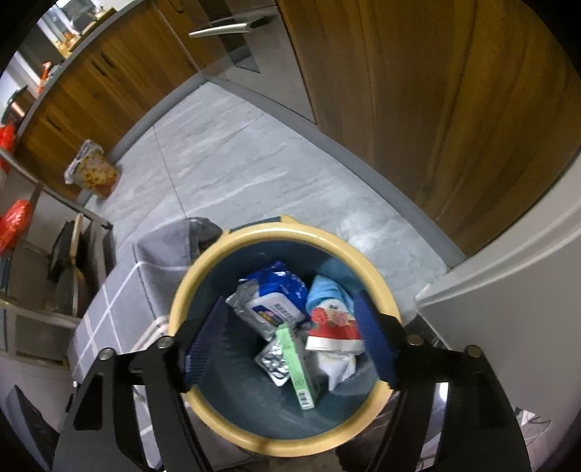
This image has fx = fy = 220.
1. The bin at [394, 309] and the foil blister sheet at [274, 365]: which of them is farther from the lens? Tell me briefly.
It would be the foil blister sheet.
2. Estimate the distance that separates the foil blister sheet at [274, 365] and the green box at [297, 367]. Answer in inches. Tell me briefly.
approx 3.9 in
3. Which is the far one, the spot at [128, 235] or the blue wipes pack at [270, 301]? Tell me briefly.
The more distant is the spot at [128, 235].
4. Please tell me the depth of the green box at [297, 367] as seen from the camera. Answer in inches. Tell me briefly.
Looks like 10.4 in.
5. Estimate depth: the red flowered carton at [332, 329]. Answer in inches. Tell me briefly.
It's 11.2 in away.
